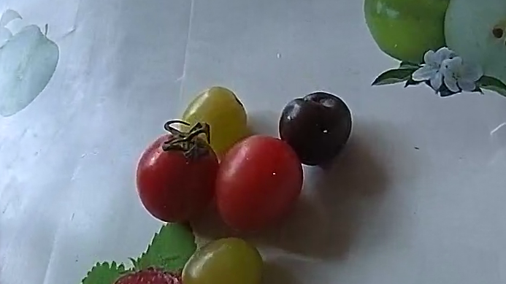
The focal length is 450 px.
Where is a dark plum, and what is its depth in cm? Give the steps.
Position in the image: (314, 128)
Edges: (294, 98), (340, 152)
Size in the image = √((340 − 294)² + (152 − 98)²) = 71 px
True size ≈ 2.4 cm
Depth = focal length × true size / size in the image = 450 × 2.4 / 71 = 15.2 cm
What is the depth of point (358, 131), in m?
0.162
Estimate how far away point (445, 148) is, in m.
0.147
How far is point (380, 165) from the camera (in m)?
0.154
